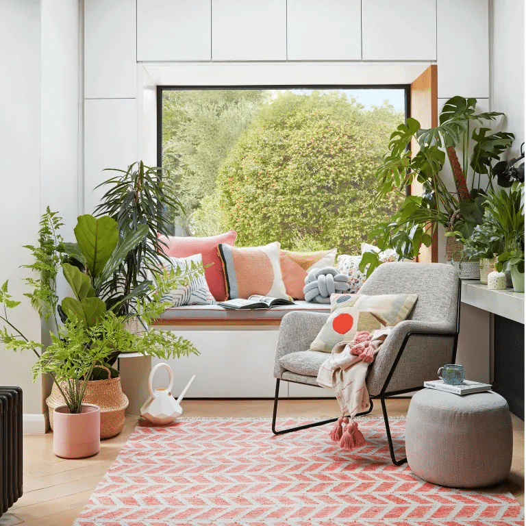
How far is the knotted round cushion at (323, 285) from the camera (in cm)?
431.6
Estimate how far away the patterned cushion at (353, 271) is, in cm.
446.5
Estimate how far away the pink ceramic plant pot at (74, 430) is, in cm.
294.7
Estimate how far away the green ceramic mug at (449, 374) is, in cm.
264.3
